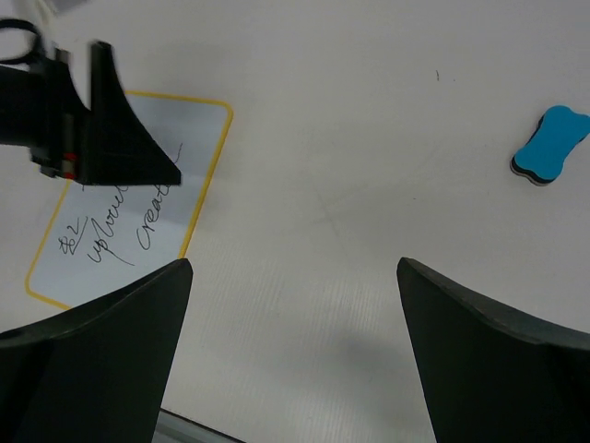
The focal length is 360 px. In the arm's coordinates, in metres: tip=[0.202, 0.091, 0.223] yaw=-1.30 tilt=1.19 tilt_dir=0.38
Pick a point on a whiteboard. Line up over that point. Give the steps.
Whiteboard: at (109, 234)
Spot straight below the gripper: (351, 305)
Error right in the image ≈ -0.294 m
Error up in the image ≈ 0.090 m
Image right, in the arm's axes = (cos(yaw), sin(yaw)) = (cos(-1.30), sin(-1.30)) = (0.267, -0.964)
Image up, in the arm's axes = (-sin(yaw), cos(yaw)) = (0.964, 0.267)
Move = error right * image right + error up * image up = -0.294 * (0.267, -0.964) + 0.090 * (0.964, 0.267) = (0.008, 0.307) m
New position = tip + move = (0.202, 0.091) + (0.008, 0.307) = (0.210, 0.398) m
Distance to move = sqrt(0.008^2 + 0.307^2) = 0.307 m
Lined up to begin with (within 0.02 m)? 0.307 >= 0.02, so no
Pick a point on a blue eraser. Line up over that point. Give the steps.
Blue eraser: at (562, 128)
Spot straight below the gripper: (351, 305)
Error right in the image ≈ 0.201 m
Error up in the image ≈ 0.153 m
Image right, in the arm's axes = (cos(yaw), sin(yaw)) = (cos(-1.30), sin(-1.30)) = (0.267, -0.964)
Image up, in the arm's axes = (-sin(yaw), cos(yaw)) = (0.964, 0.267)
Move = error right * image right + error up * image up = 0.201 * (0.267, -0.964) + 0.153 * (0.964, 0.267) = (0.201, -0.153) m
New position = tip + move = (0.202, 0.091) + (0.201, -0.153) = (0.403, -0.062) m
Distance to move = sqrt(0.201^2 + (-0.153)^2) = 0.253 m
Lined up to begin with (within 0.02 m)? 0.253 >= 0.02, so no
